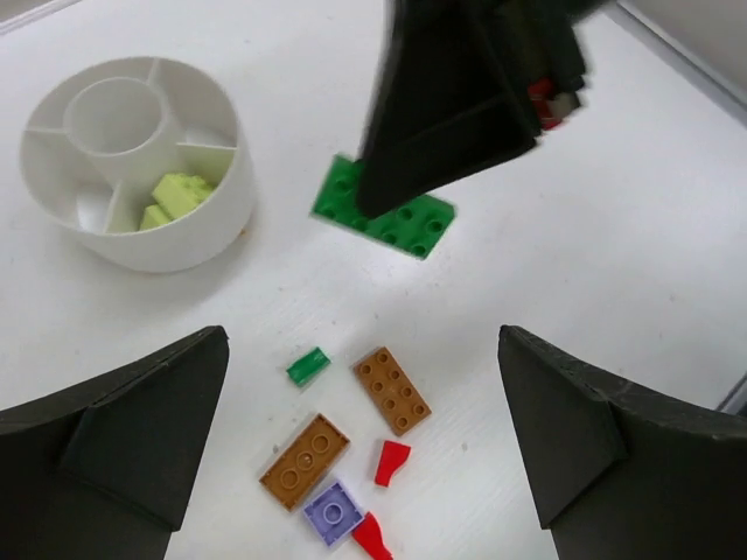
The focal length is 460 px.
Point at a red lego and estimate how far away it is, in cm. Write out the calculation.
Pixel: (395, 454)
Opposite edges: (384, 485), (398, 443)
Size in pixels = sqrt((398 - 384)^2 + (485 - 443)^2) = 44 px
Physical size ≈ 3.1 cm
Distance = focal length * physical size / size in pixels = 460 * 3.1 / 44 = 32.4 cm
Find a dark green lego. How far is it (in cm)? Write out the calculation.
Pixel: (315, 361)
Opposite edges: (292, 380), (323, 353)
Size in pixels = sqrt((323 - 292)^2 + (380 - 353)^2) = 41 px
Physical size ≈ 3.1 cm
Distance = focal length * physical size / size in pixels = 460 * 3.1 / 41 = 34.8 cm
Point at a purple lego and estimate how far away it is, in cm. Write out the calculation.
Pixel: (333, 513)
Opposite edges: (320, 496), (348, 533)
Size in pixels = sqrt((348 - 320)^2 + (533 - 496)^2) = 46 px
Physical size ≈ 3.1 cm
Distance = focal length * physical size / size in pixels = 460 * 3.1 / 46 = 31.0 cm
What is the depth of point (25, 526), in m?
0.068
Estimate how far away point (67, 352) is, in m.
0.352
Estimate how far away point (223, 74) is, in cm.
45.2
